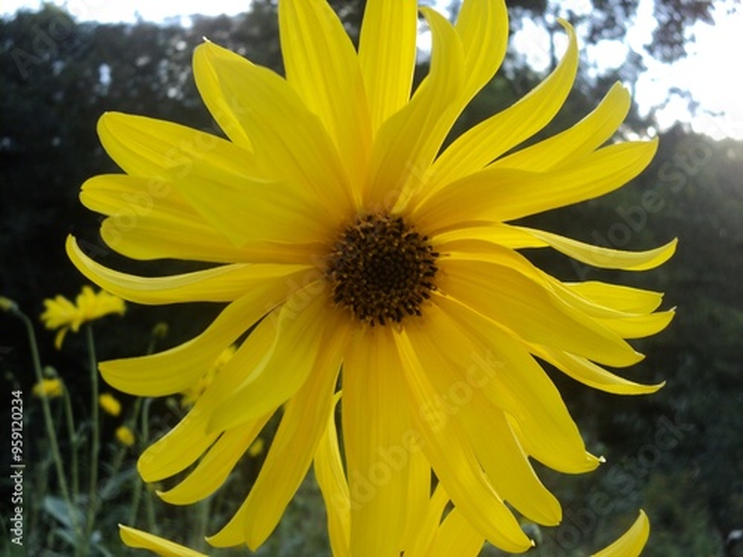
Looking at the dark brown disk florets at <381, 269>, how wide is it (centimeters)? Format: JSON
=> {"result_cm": 1.8}
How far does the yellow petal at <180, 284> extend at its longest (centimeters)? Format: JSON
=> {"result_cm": 3.6}
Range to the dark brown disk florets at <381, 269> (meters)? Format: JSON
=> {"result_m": 0.236}
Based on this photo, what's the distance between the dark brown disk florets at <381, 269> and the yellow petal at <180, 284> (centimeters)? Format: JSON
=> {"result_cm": 3.5}
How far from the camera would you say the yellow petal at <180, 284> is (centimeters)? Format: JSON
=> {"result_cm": 21.9}
